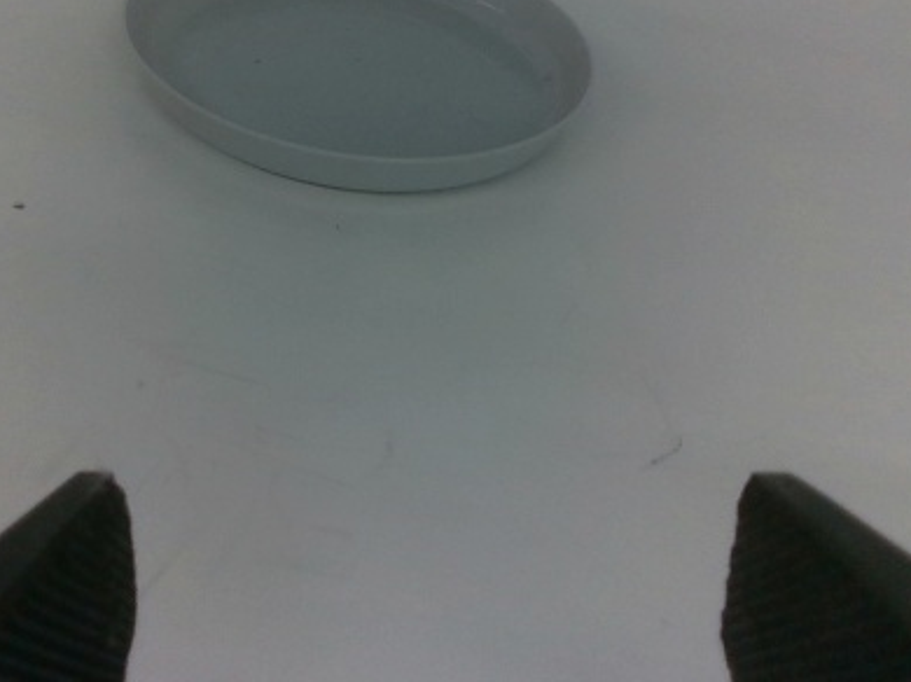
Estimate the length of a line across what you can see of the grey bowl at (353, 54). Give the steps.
Physical span ≈ 17.8 cm
Opposite edges: (126, 27), (582, 92)
Span in pixels = √((582 - 126)² + (92 - 27)²) = 461 px
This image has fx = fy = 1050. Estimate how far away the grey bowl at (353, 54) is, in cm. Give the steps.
Depth = focal length × physical span / span in pixels = 1050 × 17.8 / 461 = 40.5 cm
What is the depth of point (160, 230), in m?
0.337
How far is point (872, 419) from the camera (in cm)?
31.0
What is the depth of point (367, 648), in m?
0.233
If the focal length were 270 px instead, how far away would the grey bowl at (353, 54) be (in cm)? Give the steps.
Depth = focal length × physical span / span in pixels = 270 × 17.8 / 461 = 10.4 cm
